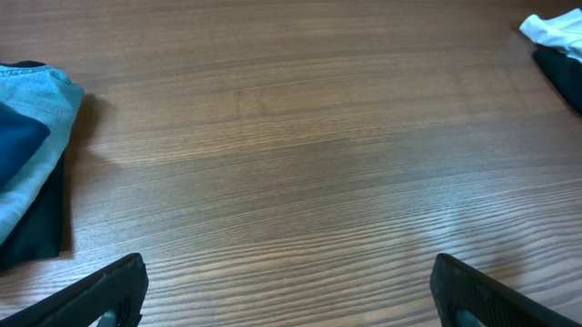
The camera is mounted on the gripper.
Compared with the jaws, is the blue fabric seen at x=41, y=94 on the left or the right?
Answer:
left
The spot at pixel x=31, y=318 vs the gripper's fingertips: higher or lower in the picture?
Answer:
lower
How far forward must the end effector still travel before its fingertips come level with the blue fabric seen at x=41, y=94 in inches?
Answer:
approximately 10.0 inches
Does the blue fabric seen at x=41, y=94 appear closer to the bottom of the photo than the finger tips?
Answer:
no
